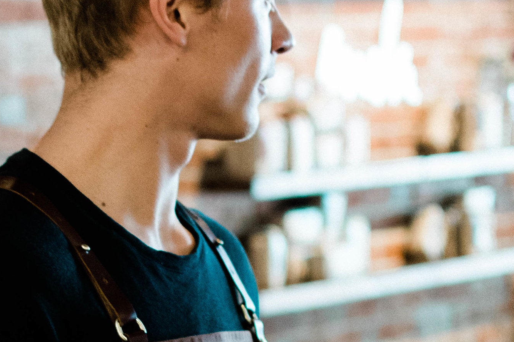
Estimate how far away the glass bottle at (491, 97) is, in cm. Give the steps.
Edge pixels: (490, 57), (490, 148)
Physical size ~ 31.5 cm
Size in the image = 148 - 57 = 91 px
Focal length ~ 1460 px
Depth = focal length * physical size / size in the image = 1460 * 31.5 / 91 = 505.4 cm
